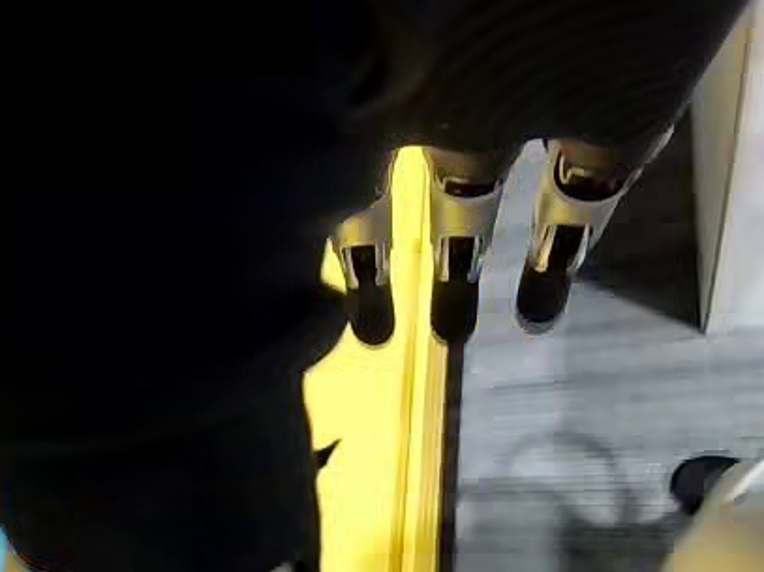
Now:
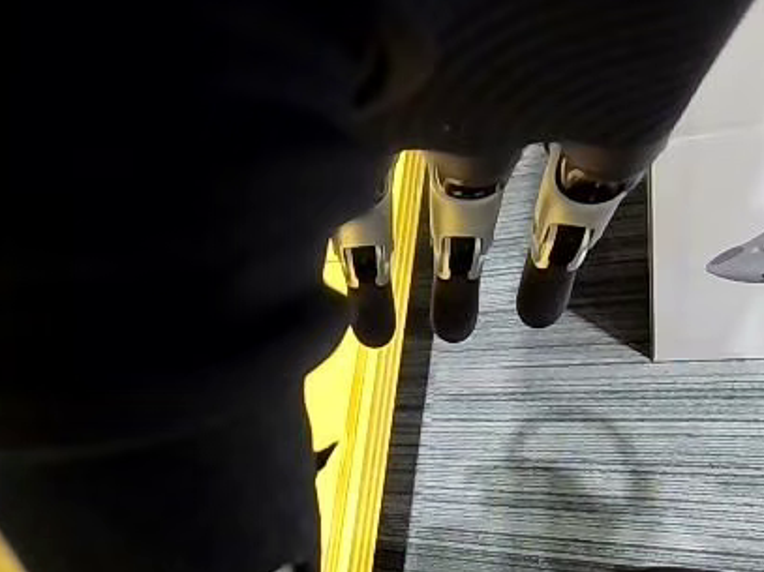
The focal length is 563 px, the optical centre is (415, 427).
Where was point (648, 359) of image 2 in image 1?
[698, 333]
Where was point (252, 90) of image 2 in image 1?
on the gripper
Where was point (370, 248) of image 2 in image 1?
on the gripper
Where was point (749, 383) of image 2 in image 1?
out of view
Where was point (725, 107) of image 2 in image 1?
out of view
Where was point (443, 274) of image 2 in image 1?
on the gripper
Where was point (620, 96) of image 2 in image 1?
on the gripper
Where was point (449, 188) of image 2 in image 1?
on the gripper
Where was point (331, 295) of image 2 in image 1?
on the gripper
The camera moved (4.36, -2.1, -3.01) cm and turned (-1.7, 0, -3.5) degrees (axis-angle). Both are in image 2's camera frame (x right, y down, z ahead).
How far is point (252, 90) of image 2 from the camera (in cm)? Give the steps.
Same point in image 1: it moves with the camera, so can't triangulate
Estimated depth: about 4.5 cm
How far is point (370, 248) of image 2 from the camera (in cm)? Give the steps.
Same point in image 1: it moves with the camera, so can't triangulate
Estimated depth: about 14.2 cm
